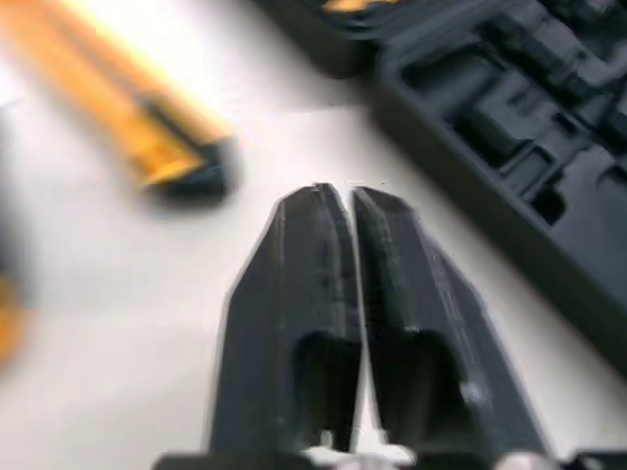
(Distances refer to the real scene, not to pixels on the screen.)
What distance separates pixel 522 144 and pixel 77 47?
212 millimetres

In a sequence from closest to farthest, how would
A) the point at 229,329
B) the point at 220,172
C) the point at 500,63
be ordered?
the point at 229,329, the point at 220,172, the point at 500,63

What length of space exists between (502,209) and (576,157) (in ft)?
0.23

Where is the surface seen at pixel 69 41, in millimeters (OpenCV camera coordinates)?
(-114, -90, 203)

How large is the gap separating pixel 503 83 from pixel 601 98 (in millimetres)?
68

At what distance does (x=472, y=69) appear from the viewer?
220 millimetres

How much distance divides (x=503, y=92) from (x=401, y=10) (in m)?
0.07

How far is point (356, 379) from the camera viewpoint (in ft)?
0.21

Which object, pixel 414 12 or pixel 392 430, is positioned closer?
pixel 392 430

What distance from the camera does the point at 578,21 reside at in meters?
0.27

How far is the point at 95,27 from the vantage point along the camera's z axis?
210mm

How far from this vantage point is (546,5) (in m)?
0.27

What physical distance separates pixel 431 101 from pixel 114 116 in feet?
0.46

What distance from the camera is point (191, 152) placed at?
0.18 meters

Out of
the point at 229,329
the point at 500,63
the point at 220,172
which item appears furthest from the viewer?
the point at 500,63

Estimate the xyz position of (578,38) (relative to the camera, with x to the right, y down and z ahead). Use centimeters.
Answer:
(15.7, -11.6, 25.8)

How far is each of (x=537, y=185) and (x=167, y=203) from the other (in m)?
0.16

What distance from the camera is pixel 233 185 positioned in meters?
0.18

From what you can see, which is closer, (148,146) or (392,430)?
(392,430)

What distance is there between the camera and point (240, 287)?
6.8 centimetres

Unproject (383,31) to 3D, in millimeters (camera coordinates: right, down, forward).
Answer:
(34, -99, 214)

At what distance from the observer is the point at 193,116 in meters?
0.19

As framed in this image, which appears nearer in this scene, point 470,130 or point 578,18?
point 470,130
